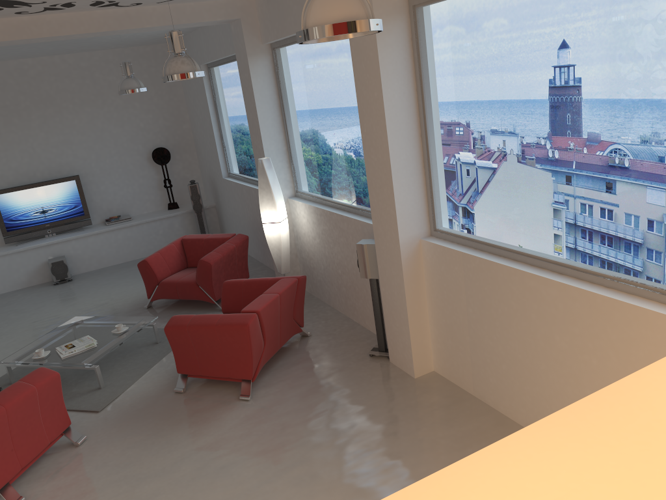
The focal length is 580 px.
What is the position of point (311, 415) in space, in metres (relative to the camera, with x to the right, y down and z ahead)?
(-0.17, 1.32, 4.62)

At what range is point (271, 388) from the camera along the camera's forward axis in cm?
512

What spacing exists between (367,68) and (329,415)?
106 inches

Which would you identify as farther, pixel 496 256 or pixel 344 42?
pixel 344 42

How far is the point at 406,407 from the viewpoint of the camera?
4528mm

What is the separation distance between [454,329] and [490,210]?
106cm

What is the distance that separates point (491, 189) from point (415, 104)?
94 cm

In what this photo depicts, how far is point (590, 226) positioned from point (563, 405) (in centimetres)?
119

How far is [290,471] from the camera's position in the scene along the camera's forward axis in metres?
3.99

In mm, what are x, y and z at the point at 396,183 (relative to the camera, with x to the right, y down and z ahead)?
(490, -510, 4460)

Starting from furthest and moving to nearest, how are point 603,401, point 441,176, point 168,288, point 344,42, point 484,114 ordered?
point 168,288, point 344,42, point 441,176, point 484,114, point 603,401

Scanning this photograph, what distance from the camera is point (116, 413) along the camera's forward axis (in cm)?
508

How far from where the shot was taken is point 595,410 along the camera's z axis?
133 centimetres

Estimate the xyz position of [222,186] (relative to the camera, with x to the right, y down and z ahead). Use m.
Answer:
(-1.87, -1.07, 9.72)

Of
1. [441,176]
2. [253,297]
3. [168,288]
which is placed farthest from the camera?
[168,288]

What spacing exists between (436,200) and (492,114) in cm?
96

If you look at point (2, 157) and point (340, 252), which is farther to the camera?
point (2, 157)

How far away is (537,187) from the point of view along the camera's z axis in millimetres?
3573

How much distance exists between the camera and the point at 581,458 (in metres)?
1.18

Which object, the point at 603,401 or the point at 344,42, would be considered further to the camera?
the point at 344,42

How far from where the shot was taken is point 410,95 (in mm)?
4363

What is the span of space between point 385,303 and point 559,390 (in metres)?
1.76

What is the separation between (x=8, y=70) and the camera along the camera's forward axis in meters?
9.16
